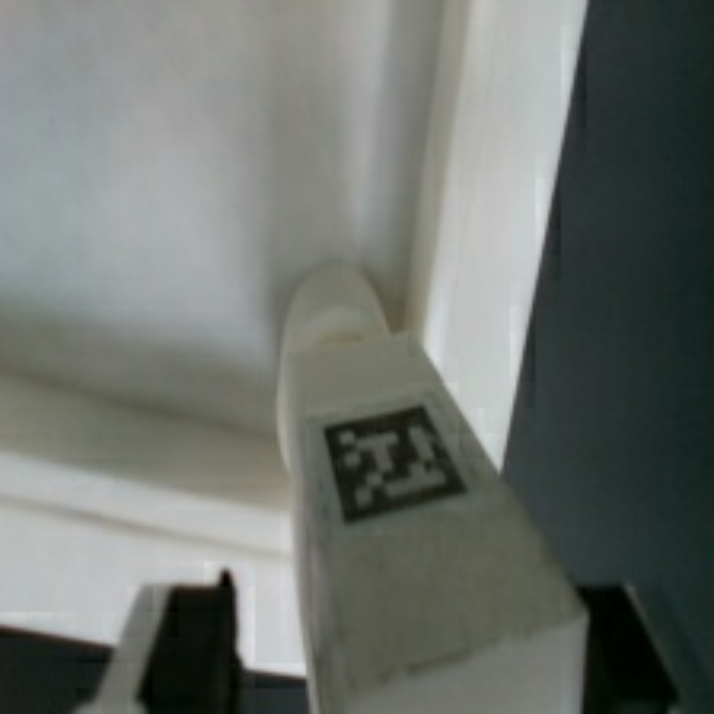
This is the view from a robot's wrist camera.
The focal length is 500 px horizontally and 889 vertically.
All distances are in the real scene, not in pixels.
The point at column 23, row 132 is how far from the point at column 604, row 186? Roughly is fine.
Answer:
7 inches
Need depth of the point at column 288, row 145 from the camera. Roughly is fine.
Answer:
6 inches
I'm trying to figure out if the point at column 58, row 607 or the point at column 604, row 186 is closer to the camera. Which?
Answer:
the point at column 58, row 607
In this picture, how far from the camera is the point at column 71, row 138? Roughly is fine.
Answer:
5 inches
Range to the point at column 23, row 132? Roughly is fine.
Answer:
5 inches
